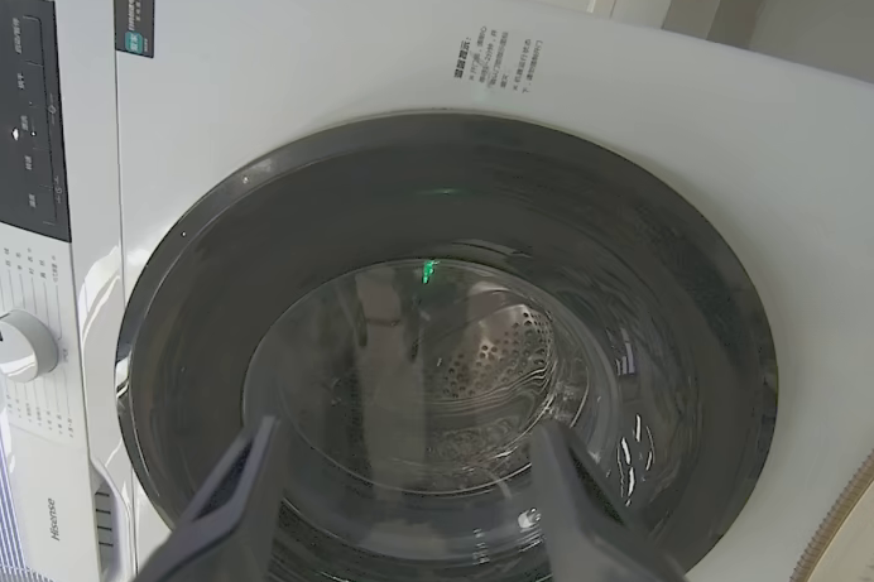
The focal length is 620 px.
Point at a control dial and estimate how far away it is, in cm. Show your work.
Location: (20, 346)
Endpoints: (4, 314), (35, 377)
Size in the image = √((35 - 4)² + (377 - 314)²) = 70 px
Real size ≈ 4.9 cm
Distance = focal length · real size / size in the image = 620 · 4.9 / 70 = 43.4 cm
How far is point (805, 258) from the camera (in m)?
0.375
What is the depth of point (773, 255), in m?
0.375
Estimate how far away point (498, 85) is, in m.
0.337
